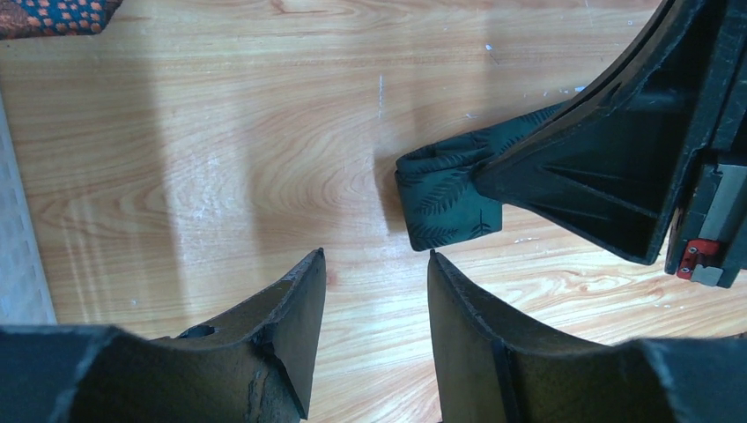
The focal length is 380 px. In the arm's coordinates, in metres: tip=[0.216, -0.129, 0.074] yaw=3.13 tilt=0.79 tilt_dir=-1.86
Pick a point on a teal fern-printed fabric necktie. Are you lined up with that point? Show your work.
Teal fern-printed fabric necktie: at (452, 215)
Spot straight below the gripper: (344, 230)
Gap right in the image ≈ 0.051 m
Gap up in the image ≈ 0.012 m
Image right, in the arm's axes = (cos(yaw), sin(yaw)) = (cos(3.13), sin(3.13)) = (-1.000, 0.012)
Image up, in the arm's axes = (-sin(yaw), cos(yaw)) = (-0.012, -1.000)
Move = gap right × image right + gap up × image up = 0.051 × (-1.000, 0.012) + 0.012 × (-0.012, -1.000) = (-0.051, -0.011) m
New position = tip + move = (0.216, -0.129) + (-0.051, -0.011) = (0.165, -0.140) m
Length of the move = √((-0.051)² + (-0.011)²) = 0.052 m
Lined up (within 0.02 m)? 0.052 ≥ 0.02, so no
